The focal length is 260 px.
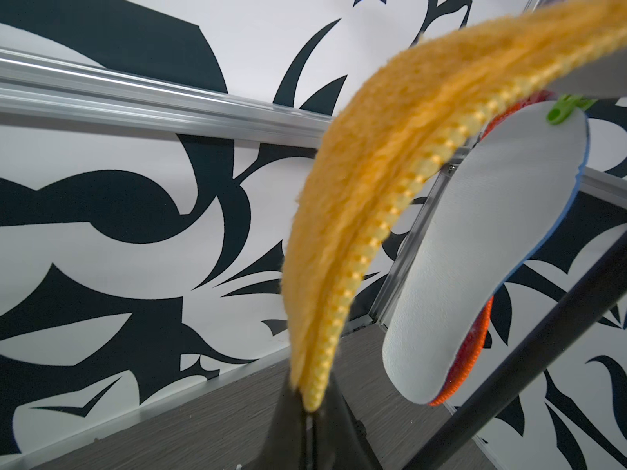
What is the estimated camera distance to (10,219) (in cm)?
20.5

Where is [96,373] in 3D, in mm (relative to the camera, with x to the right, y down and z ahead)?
(-271, 161, 323)

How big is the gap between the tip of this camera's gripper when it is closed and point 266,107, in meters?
0.220

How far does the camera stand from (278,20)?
0.759 feet

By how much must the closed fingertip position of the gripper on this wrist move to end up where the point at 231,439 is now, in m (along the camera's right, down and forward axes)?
(-0.116, 0.229, 0.288)

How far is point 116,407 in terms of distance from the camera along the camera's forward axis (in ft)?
1.206

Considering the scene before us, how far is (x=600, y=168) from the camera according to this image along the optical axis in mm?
388

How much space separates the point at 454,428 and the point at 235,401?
312 mm

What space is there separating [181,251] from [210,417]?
254 millimetres

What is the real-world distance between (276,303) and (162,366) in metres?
0.189

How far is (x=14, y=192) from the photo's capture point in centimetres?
19.7

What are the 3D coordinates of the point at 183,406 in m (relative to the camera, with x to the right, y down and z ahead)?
(-0.197, 0.241, 0.397)

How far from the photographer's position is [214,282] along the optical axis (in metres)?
0.362

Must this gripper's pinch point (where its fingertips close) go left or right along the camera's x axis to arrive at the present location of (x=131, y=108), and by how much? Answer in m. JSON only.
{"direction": "left", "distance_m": 0.131}

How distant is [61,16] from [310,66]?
20.0 centimetres

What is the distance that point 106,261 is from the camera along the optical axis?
0.264 m

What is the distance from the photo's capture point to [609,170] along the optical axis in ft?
1.254

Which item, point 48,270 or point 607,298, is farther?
point 48,270

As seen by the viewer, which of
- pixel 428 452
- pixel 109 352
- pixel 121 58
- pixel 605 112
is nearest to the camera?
pixel 121 58

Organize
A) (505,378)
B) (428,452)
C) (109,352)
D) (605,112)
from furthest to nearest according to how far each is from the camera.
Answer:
1. (605,112)
2. (109,352)
3. (428,452)
4. (505,378)

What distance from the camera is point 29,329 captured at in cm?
25.6

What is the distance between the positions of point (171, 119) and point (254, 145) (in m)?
0.100

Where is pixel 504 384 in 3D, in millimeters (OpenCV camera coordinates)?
(166, 121, 239)

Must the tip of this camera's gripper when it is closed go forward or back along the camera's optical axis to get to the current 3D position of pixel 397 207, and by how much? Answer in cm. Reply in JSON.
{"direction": "back", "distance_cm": 3.2}

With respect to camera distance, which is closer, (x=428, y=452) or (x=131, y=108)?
(x=131, y=108)

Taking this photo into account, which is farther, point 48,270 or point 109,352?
point 109,352

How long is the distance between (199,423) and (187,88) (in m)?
0.416
